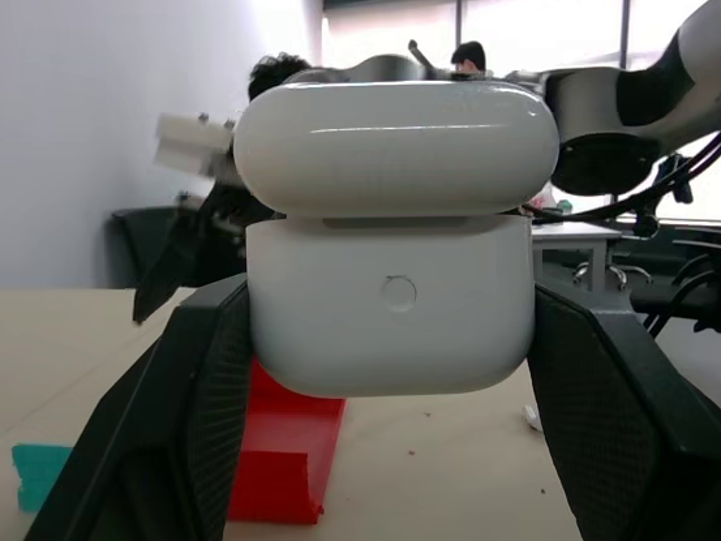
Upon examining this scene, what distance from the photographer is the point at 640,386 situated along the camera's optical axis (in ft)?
0.204

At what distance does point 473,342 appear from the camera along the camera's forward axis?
0.086 meters

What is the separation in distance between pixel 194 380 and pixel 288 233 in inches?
1.24

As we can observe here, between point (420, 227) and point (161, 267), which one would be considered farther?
point (161, 267)

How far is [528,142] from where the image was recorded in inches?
3.06

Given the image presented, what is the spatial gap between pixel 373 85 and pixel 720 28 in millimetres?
306

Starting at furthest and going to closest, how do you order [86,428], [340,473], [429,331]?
[340,473] → [429,331] → [86,428]

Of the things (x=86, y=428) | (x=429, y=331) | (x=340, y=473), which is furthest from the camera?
(x=340, y=473)

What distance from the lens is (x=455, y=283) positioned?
3.38 inches

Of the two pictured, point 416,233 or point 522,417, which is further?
point 522,417

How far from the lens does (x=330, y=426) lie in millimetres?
343

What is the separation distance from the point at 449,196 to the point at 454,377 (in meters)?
0.030

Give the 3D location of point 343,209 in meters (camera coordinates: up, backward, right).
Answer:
(0.010, -0.083, -0.003)

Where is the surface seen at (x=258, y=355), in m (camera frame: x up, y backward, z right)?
(-0.015, -0.092, -0.018)

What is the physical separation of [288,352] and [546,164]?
0.170ft

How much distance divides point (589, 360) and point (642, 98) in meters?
0.314

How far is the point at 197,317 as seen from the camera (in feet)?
0.248

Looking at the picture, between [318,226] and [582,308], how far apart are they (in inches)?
1.72

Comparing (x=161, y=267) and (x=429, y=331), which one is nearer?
(x=429, y=331)

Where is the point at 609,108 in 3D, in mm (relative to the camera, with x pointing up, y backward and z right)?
(103, -325, 158)

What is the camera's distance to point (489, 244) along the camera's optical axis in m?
0.086

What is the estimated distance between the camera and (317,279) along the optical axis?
86mm

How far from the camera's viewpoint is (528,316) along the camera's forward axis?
0.290 ft
